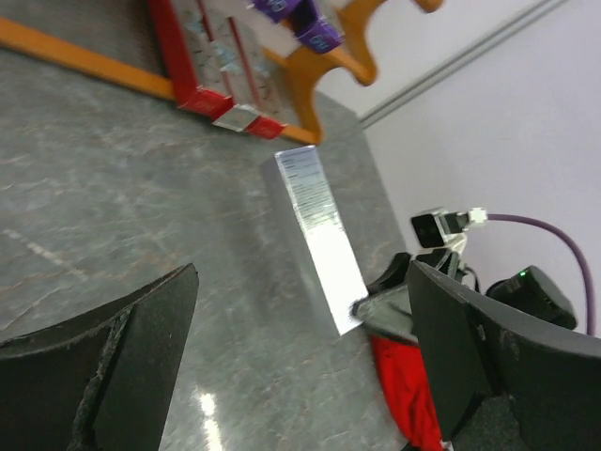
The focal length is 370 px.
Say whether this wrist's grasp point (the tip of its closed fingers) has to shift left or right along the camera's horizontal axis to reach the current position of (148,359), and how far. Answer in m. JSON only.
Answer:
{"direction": "left", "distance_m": 0.043}

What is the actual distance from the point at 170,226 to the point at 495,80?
76.8cm

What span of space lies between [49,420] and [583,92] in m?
0.92

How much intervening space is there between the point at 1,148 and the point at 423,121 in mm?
825

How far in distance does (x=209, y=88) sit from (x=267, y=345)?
303 mm

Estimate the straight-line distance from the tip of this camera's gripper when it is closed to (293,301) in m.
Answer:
0.35

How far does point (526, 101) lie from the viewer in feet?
2.51

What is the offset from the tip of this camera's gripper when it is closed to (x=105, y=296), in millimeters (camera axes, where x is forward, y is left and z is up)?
(162, 169, -40)

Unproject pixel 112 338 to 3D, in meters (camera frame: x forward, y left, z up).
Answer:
(0.085, 0.045, -0.026)

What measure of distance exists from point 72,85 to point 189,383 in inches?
12.40

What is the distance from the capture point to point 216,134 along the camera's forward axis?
0.50 m

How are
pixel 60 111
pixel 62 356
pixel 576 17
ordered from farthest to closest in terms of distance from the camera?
pixel 576 17 → pixel 60 111 → pixel 62 356

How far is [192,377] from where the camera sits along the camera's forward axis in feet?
1.12

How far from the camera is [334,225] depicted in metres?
0.34

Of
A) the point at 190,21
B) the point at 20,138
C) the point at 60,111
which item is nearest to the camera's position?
the point at 20,138

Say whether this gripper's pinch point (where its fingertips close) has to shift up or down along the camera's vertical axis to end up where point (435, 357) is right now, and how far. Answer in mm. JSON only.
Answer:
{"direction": "down", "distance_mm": 24}

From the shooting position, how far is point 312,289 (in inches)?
13.20

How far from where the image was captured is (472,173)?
32.24 inches

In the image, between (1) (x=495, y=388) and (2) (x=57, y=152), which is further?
(2) (x=57, y=152)

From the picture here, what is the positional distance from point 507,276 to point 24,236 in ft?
2.65

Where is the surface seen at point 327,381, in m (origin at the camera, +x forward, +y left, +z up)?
(0.478, -0.028, -0.200)

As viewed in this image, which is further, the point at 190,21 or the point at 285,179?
the point at 190,21

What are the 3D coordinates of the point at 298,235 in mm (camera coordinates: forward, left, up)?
(327, 7, -7)

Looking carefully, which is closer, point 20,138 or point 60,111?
point 20,138

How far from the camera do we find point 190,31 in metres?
0.44

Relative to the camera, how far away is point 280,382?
417mm

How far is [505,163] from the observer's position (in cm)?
78.2
